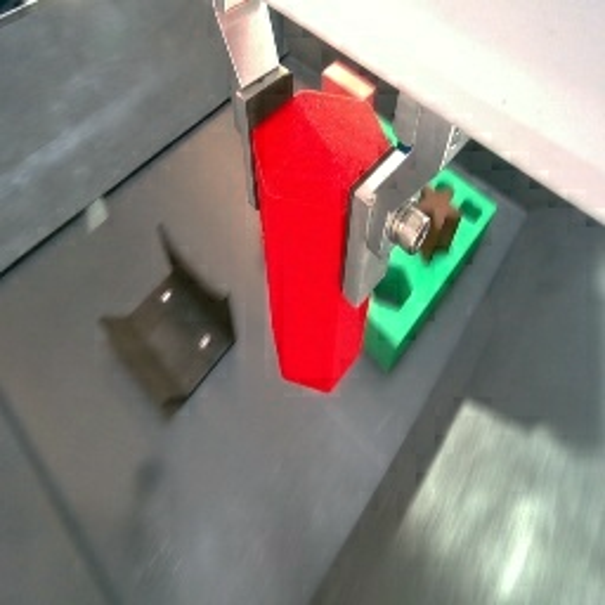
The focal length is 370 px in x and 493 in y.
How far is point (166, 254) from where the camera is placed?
1.533 ft

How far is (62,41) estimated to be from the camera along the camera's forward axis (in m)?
0.53

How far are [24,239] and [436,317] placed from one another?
22.31 inches

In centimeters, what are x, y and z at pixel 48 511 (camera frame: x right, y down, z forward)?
(-24.3, 15.4, 35.8)

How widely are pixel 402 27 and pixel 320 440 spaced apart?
36.9 centimetres

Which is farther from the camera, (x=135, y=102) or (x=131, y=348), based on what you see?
(x=135, y=102)

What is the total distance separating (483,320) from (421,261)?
94 mm

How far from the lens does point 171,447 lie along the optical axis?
40.4 centimetres

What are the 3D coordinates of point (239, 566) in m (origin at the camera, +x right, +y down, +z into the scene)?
(-0.054, 0.193, 0.356)

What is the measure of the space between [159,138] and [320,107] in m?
0.54

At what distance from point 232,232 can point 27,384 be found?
0.29 meters

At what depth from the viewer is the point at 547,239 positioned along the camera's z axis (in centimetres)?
48.1

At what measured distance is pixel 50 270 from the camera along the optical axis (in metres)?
0.51

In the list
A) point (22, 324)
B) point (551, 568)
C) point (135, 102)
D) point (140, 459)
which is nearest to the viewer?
point (551, 568)

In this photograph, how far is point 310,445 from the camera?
1.335 feet

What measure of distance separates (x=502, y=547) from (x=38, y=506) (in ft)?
1.35

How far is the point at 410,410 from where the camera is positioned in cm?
42.6

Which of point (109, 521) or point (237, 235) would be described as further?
point (237, 235)

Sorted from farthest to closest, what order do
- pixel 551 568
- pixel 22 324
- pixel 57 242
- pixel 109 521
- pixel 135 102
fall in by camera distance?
pixel 135 102, pixel 57 242, pixel 22 324, pixel 109 521, pixel 551 568

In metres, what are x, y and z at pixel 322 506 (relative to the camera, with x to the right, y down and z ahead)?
(0.028, 0.159, 0.380)

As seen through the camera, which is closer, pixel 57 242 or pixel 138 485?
pixel 138 485

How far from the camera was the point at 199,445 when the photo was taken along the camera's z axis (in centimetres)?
40.5

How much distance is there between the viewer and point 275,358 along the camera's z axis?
452 mm
